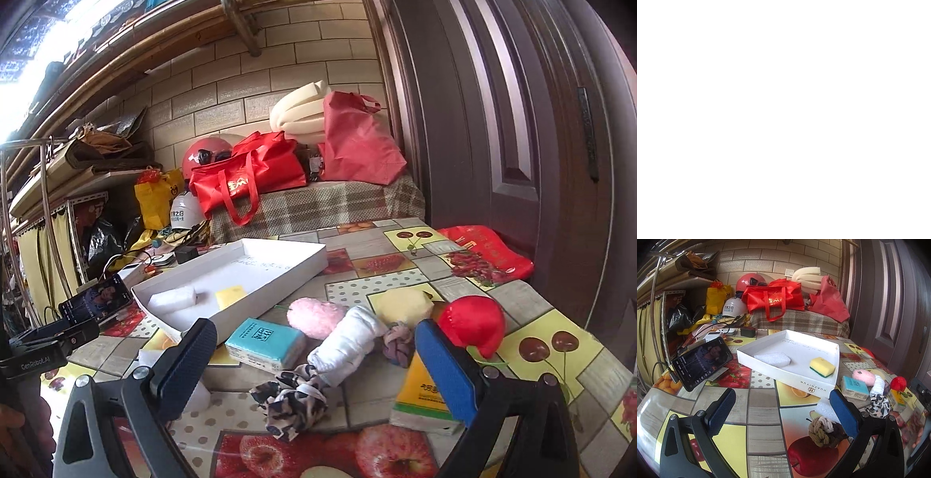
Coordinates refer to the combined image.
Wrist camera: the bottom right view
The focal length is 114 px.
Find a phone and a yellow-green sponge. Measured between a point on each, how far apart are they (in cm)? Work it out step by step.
Phone: at (702, 362), depth: about 20.6 cm
Yellow-green sponge: at (822, 366), depth: about 28.1 cm
Offset in the image plane: about 28.2 cm
Depth offset = 28.1 - 20.6 = 7.5 cm
Straight-line distance = sqrt(offset in the image plane^2 + depth offset^2) = sqrt(28.2^2 + 7.5^2) = 29.2 cm
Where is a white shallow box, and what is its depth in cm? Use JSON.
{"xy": [821, 389], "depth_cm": 20.7}
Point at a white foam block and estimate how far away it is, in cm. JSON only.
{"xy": [773, 358], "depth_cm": 29.8}
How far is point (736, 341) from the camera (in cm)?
44.3
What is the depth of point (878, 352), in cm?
65.9
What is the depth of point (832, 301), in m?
0.671
